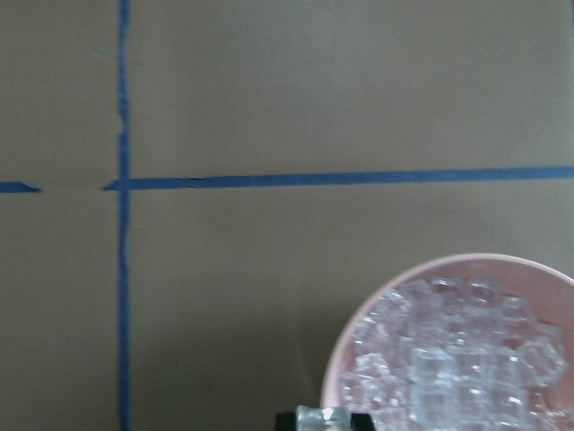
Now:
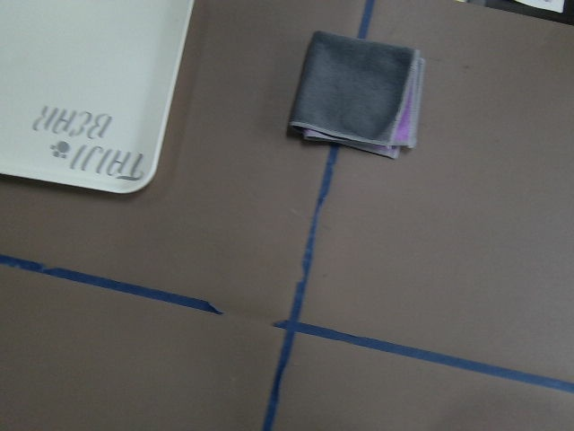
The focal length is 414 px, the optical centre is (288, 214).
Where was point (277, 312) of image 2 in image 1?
[103, 174]
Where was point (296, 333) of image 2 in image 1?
[131, 192]
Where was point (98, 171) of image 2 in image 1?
out of view
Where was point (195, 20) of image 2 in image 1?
out of view
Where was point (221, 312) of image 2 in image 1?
[38, 189]
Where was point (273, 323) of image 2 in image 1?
[101, 187]
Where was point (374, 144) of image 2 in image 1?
out of view
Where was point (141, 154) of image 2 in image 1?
out of view
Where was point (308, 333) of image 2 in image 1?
[144, 188]
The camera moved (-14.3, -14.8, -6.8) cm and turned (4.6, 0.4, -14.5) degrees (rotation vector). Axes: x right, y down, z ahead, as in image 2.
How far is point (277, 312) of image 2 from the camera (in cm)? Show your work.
Match in image 1: (103, 174)
Lens distortion: small
With the camera's turn undone = (103, 174) rotated by (-4.6, -0.4, 14.5) degrees = (113, 162)
Shift in x = 113 − 277 = -164 px
Pixels from centre = 113 − 288 = -175 px
Depth = (focal length × move right − pixels from centre × move ahead) / shift = (414 × (-14.3) − (-175) × (-6.8)) / (-164) = (-5920.2 − 1190) / (-164) = -7110.2 / (-164) = 43.4 cm
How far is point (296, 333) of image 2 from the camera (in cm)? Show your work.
Match in image 1: (131, 192)
Lens distortion: small
With the camera's turn undone = (131, 192) rotated by (-4.6, -0.4, 14.5) degrees = (135, 186)
Shift in x = 135 − 296 = -161 px
Pixels from centre = 135 − 288 = -153 px
Depth = (focal length × move right − pixels from centre × move ahead) / shift = (414 × (-14.3) − (-153) × (-6.8)) / (-161) = (-5920.2 − 1040.4) / (-161) = -6960.6 / (-161) = 43.2 cm
